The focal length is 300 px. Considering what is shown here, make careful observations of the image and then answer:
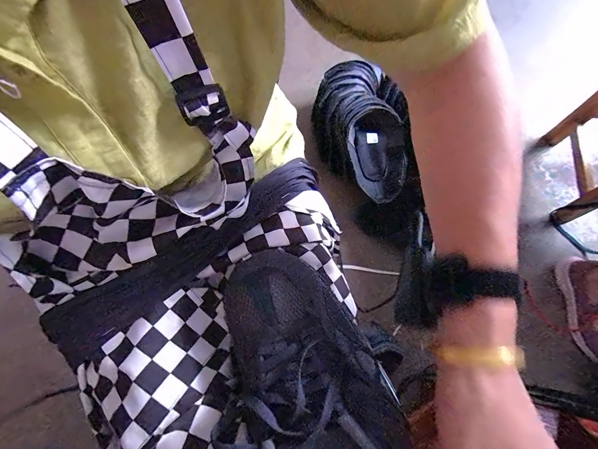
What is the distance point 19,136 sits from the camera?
13.8 centimetres

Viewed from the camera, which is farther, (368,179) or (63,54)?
(368,179)

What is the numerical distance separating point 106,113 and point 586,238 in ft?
3.577

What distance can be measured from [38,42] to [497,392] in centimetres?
30.5

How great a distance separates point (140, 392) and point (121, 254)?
12.1 centimetres

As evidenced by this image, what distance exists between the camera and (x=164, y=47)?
163 mm

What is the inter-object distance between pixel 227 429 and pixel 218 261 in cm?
15.0

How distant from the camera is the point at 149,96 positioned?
18.0 cm

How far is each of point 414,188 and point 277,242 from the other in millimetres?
524

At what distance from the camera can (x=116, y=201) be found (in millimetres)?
199

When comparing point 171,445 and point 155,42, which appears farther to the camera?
point 171,445

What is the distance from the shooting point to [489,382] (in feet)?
0.583

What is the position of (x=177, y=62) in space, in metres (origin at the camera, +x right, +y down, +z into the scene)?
(-0.071, -0.094, 0.173)

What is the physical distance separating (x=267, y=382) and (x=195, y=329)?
0.358 ft

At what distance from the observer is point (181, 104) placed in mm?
192

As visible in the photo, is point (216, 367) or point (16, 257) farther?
point (216, 367)

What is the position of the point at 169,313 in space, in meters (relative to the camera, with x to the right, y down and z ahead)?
(-0.129, 0.089, 0.296)

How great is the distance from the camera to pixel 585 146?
814 millimetres

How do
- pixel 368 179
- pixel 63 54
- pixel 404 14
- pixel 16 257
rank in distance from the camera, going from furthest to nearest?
pixel 368 179
pixel 16 257
pixel 404 14
pixel 63 54

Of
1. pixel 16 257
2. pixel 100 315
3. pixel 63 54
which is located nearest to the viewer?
pixel 63 54

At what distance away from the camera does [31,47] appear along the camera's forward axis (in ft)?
0.456

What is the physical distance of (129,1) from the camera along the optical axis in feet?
0.463

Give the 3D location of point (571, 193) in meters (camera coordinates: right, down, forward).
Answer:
(0.773, -0.087, 0.837)
